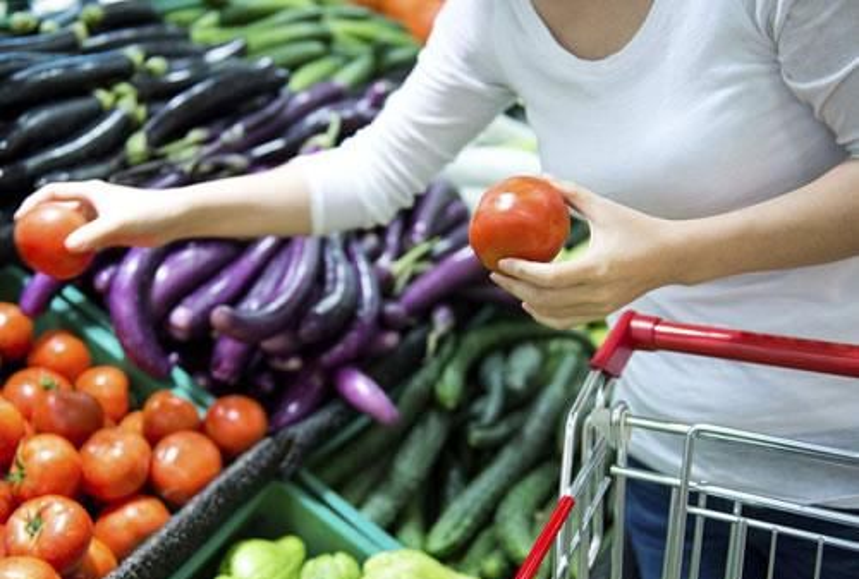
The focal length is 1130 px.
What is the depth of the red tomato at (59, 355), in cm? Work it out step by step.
Edge pixels: (32, 344), (91, 365)
Physical span ≈ 11.1 cm
Apparent span = √((91 - 32)² + (365 - 344)²) = 63 px
Depth = focal length · physical span / apparent span = 1130 · 11.1 / 63 = 199.1 cm
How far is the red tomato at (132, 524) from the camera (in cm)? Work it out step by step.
Edge pixels: (104, 543), (159, 499)
Physical span ≈ 10.9 cm
Apparent span = √((159 - 104)² + (543 - 499)²) = 70 px
Depth = focal length · physical span / apparent span = 1130 · 10.9 / 70 = 176.0 cm
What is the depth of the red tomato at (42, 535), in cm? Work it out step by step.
Edge pixels: (9, 516), (88, 546)
Physical span ≈ 11.5 cm
Apparent span = √((88 - 9)² + (546 - 516)²) = 85 px
Depth = focal length · physical span / apparent span = 1130 · 11.5 / 85 = 152.9 cm
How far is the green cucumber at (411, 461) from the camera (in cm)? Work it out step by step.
Edge pixels: (446, 412), (374, 522)
Physical span ≈ 26.4 cm
Apparent span = √((446 - 374)² + (522 - 412)²) = 131 px
Depth = focal length · physical span / apparent span = 1130 · 26.4 / 131 = 227.7 cm
